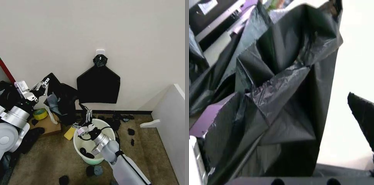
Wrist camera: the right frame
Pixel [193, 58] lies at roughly 57 centimetres from the camera.
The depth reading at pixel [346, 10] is 54 centimetres.
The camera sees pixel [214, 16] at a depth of 83 centimetres.
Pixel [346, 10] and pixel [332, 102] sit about 34 centimetres from each other.
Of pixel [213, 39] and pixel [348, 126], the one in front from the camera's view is pixel [348, 126].
